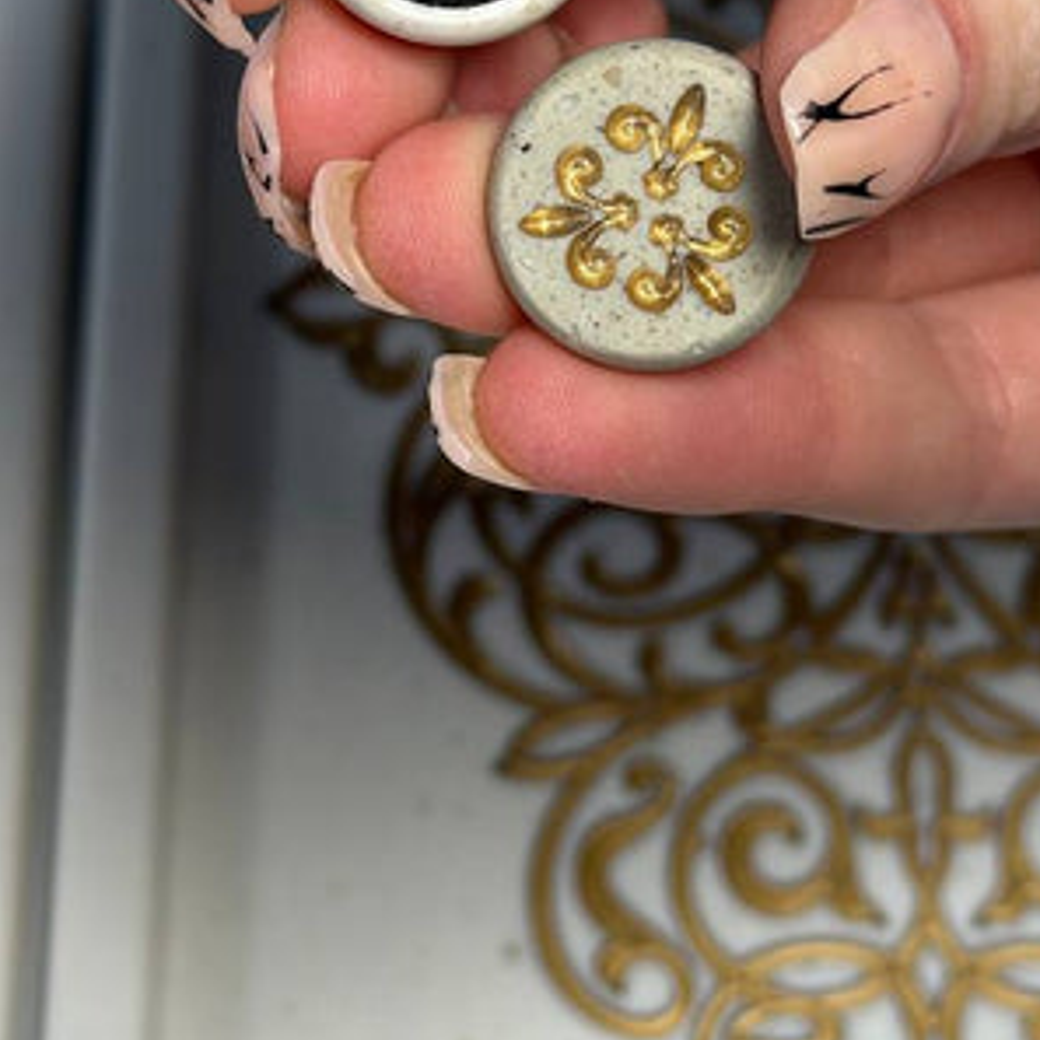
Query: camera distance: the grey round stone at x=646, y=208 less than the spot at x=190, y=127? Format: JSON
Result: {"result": true}
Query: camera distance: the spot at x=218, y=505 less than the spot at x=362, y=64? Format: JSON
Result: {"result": false}
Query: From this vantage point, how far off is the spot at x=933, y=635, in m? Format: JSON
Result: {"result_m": 0.395}
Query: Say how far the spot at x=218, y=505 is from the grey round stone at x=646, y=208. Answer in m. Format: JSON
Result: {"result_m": 0.102}
